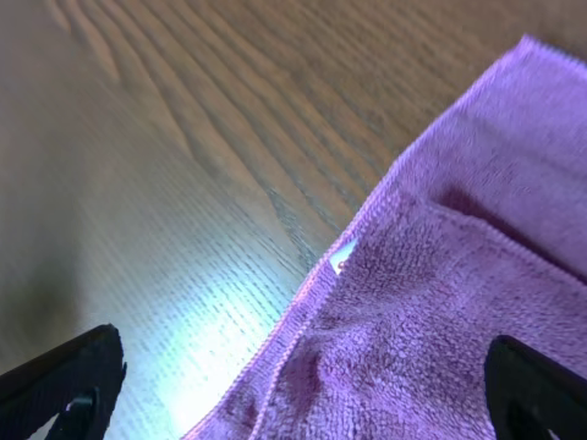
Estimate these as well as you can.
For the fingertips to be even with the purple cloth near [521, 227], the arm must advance 3 in.
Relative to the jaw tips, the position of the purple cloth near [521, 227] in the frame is higher.
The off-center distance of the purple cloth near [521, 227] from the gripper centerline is 4 in right.
